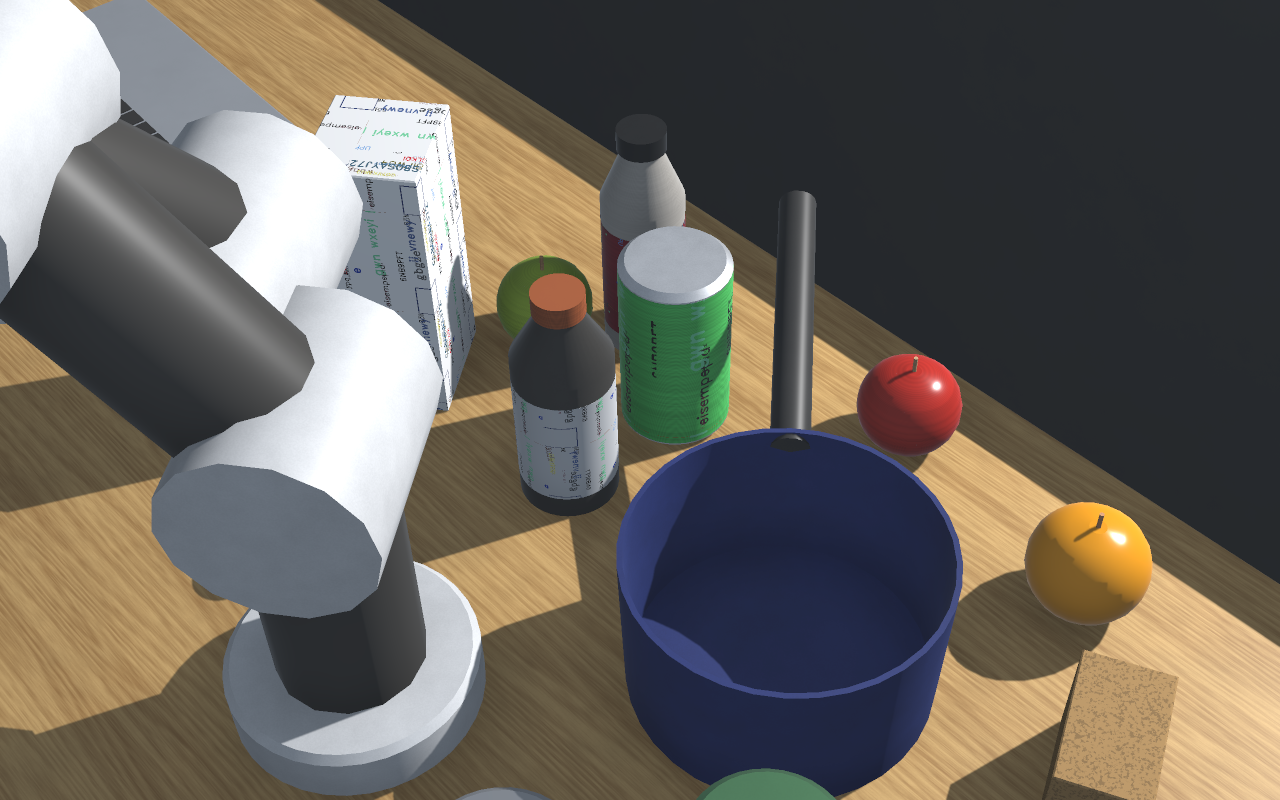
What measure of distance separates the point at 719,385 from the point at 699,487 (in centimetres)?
10.5

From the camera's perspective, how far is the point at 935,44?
1173 mm

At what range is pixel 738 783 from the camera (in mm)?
687

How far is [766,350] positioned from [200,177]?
431 millimetres

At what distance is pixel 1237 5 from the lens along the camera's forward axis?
3.183 feet

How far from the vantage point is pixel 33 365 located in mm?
1033

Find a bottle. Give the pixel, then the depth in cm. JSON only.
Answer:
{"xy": [564, 401], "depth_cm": 87.0}

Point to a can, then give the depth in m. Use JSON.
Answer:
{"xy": [675, 333], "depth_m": 0.905}

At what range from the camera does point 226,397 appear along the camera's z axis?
2.170ft

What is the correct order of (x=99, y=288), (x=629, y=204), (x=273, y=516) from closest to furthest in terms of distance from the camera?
(x=99, y=288)
(x=273, y=516)
(x=629, y=204)

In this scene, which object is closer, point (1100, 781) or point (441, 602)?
point (1100, 781)

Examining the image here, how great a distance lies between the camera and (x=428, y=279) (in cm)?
92.1

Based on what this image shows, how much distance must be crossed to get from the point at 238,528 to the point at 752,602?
1.034 ft

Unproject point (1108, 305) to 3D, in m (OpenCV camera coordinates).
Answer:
(0.341, -0.069, 1.175)

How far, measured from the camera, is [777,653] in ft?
2.831

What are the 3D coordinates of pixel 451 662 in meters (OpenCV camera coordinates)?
(-0.096, 0.134, 0.824)

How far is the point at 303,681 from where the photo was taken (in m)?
0.790

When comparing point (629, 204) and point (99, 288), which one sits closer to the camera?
point (99, 288)

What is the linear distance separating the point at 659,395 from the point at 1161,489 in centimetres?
48.7
